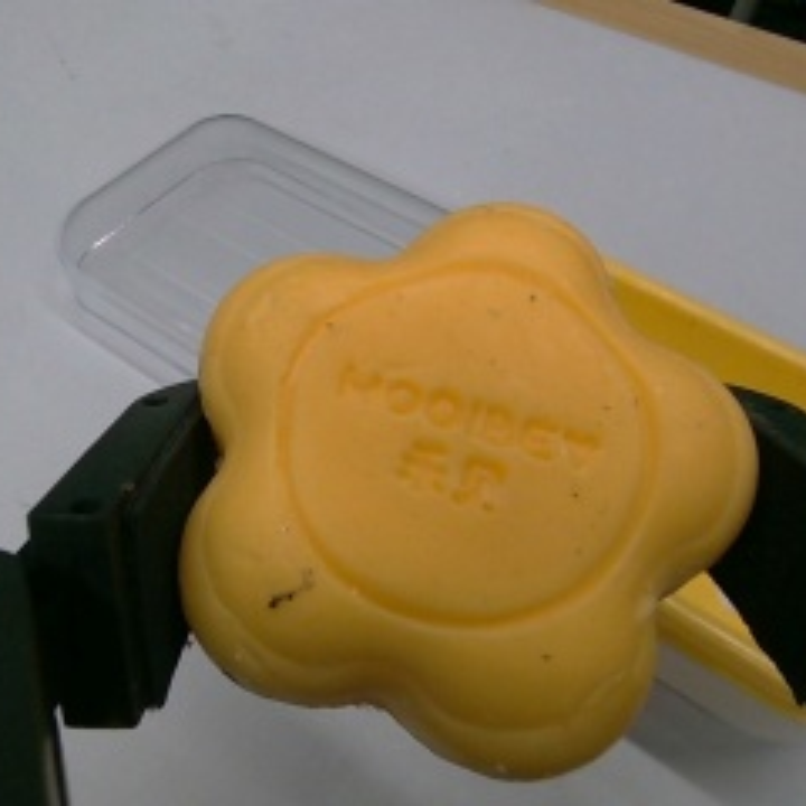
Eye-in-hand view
Would the flower-shaped orange soap bar make it through a 0.077 metres-wide passage? (yes/no)
yes
Give the depth of the flower-shaped orange soap bar relative to the camera. In m, please.
0.064
